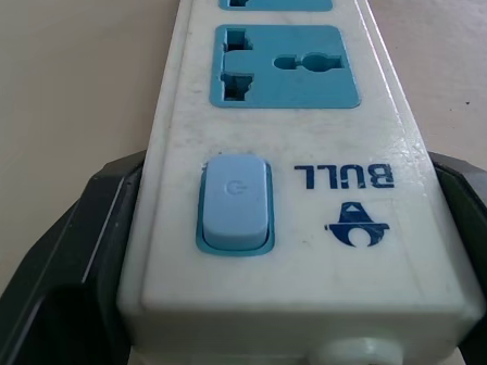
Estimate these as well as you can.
What's the biggest dimension of the light-blue rocker switch? Roughly is fine. Write numbers in words.
eighteen millimetres

Determine the physical width of the light-blue rocker switch. Roughly is fine. Write numbers in words.
twelve millimetres

For the log: distance between the light-blue rocker switch at (235, 204) and the power strip at (296, 244)? Roughly is fine. Write numbers in words.
twelve millimetres

